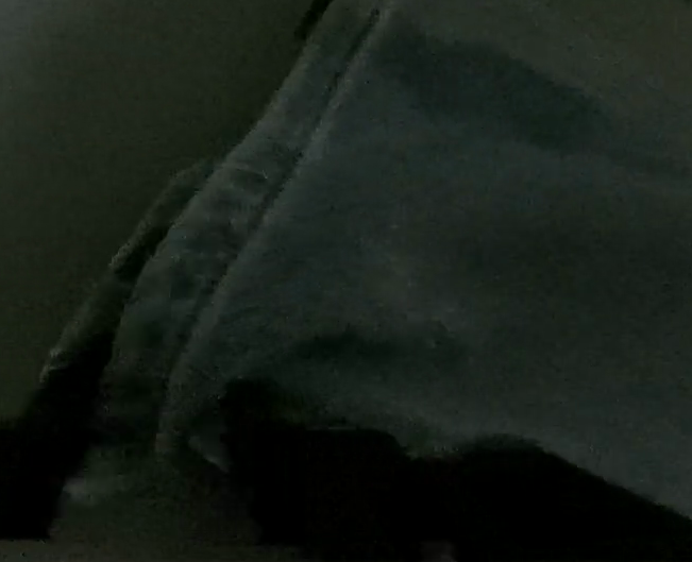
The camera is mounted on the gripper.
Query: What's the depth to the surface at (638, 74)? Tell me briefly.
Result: Roughly 272 millimetres from the viewpoint.
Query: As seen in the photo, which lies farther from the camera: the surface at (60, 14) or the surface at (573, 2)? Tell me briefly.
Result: The surface at (573, 2), I'd say.
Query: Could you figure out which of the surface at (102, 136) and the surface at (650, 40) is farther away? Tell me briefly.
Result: The surface at (650, 40), it's more distant.
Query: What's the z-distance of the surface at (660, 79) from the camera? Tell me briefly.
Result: It's roughly 279 millimetres from the lens.
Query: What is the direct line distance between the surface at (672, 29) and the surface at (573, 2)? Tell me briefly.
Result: About 52 millimetres, straight-line.
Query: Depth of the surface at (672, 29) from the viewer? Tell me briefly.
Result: That's 294 millimetres.
